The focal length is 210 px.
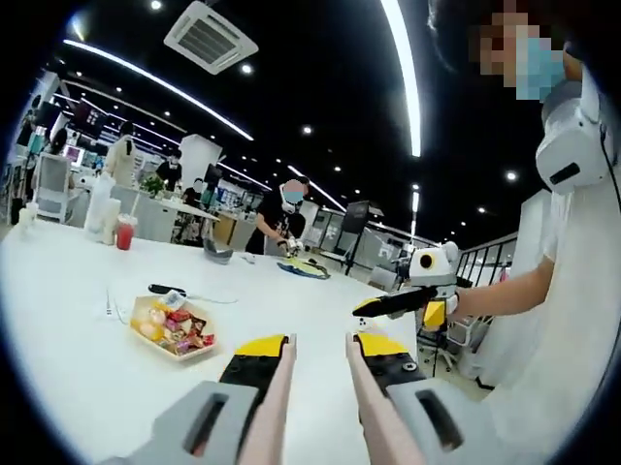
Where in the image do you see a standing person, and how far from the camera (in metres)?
(286, 218), 1.808 metres

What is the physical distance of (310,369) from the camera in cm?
40.1

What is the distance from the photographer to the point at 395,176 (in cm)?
403.7

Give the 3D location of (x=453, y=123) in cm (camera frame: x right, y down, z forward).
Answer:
(167.6, -143.0, 179.0)

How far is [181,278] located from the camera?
0.583 m

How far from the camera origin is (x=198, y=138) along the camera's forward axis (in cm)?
449.3

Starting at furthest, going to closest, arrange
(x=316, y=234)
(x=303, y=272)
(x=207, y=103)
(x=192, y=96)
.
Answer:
(x=316, y=234) > (x=207, y=103) > (x=192, y=96) > (x=303, y=272)

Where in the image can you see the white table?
(68, 378)

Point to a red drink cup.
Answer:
[124,232]

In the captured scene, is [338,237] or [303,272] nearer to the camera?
[303,272]

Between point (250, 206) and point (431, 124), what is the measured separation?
504.9 centimetres

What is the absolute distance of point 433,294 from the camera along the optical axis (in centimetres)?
27.9

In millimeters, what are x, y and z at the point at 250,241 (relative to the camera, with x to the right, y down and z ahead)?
(-576, 15, 1725)

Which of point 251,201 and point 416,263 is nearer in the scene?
point 416,263

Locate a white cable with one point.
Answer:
(213, 300)

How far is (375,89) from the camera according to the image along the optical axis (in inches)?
74.51

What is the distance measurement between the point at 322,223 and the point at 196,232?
12.319 feet

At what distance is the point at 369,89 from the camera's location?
193.6 cm

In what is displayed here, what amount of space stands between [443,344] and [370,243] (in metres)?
4.393

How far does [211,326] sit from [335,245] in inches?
229.47

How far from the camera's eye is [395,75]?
1527 mm
